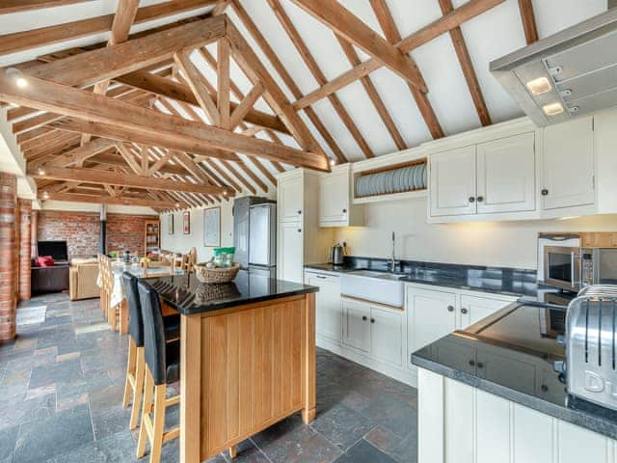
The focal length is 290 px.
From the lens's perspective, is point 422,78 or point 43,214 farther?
point 43,214

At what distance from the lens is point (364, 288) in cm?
309

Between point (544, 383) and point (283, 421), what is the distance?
1.91 metres

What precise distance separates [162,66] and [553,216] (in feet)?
14.8

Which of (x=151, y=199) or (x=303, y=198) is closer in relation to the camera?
(x=303, y=198)

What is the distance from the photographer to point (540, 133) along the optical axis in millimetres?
2184

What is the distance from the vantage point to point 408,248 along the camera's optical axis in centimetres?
345

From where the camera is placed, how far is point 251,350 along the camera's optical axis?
6.12 ft

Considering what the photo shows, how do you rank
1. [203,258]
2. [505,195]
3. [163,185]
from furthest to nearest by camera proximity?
[203,258], [163,185], [505,195]

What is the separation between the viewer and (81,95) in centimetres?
231

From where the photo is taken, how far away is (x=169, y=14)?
264 centimetres

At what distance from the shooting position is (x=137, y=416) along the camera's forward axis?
2.08 m

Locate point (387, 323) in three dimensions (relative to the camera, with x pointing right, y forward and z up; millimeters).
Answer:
(772, 2891, -905)

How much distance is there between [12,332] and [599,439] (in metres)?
5.49

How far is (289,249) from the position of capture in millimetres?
4070

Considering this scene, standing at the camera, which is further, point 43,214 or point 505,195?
point 43,214

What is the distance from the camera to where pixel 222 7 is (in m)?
3.08

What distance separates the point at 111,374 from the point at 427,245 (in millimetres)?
3509

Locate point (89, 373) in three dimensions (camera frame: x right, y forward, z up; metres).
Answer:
(-2.16, 2.90, -1.40)

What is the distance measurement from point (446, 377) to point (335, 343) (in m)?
2.64

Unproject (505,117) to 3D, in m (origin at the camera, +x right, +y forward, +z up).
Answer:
(1.73, 2.57, 1.00)

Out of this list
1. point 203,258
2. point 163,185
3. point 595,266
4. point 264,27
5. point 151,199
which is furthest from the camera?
point 151,199

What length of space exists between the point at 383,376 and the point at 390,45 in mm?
2988
